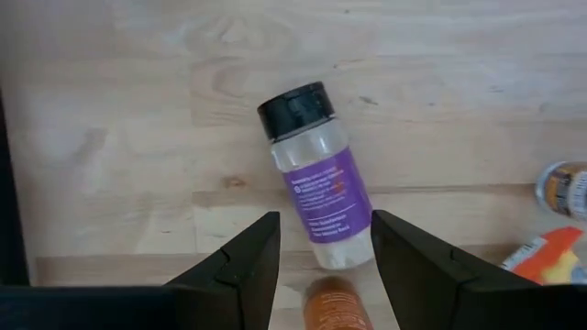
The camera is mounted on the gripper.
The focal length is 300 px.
> Does the bottle located at 315,161 have a width larger than 10 centimetres? True or false?
false
> What is the real-world size of the bottle located at 315,161 at its longest?
11.1 centimetres
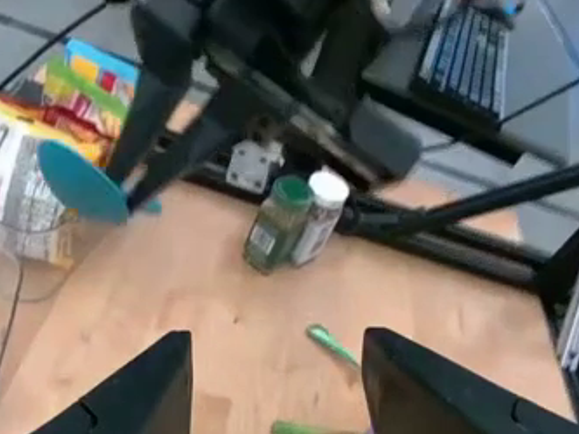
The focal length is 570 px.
> Does the green-lidded jar located at 280,217 have a width larger than 2 centimetres? True or false?
true
> What is the real-world size of the green-lidded jar located at 280,217 at its longest?
11.2 centimetres
